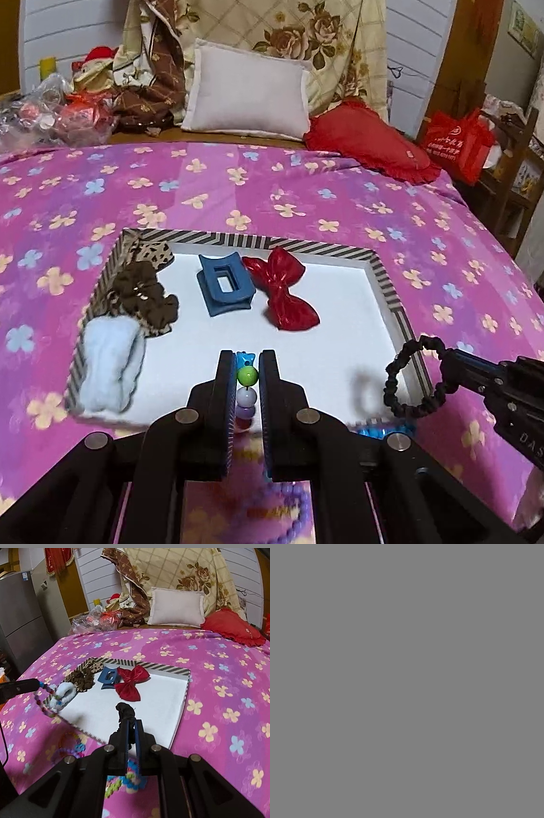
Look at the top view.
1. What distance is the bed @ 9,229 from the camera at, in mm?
about 323 millimetres
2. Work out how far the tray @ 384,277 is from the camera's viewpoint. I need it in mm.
about 355 millimetres
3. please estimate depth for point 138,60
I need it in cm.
about 68 centimetres
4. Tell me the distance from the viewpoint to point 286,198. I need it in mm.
about 509 millimetres
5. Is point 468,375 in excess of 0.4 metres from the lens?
no
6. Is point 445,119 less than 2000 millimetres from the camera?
yes
